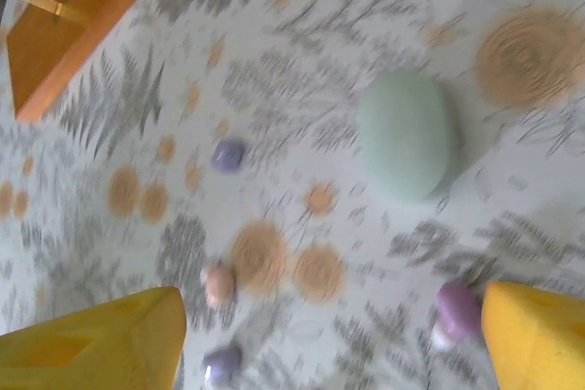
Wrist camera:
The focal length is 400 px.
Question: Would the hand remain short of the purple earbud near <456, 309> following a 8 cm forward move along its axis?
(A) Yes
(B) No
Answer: (B)

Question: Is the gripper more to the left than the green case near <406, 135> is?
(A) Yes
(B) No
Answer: (A)

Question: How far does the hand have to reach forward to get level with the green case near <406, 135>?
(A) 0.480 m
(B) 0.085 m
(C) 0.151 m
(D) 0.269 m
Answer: (B)

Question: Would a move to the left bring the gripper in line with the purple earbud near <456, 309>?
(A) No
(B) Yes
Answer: (A)

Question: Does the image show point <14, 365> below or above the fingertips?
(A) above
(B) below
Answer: (B)

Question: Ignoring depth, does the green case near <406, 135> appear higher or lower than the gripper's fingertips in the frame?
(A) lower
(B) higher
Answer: (B)

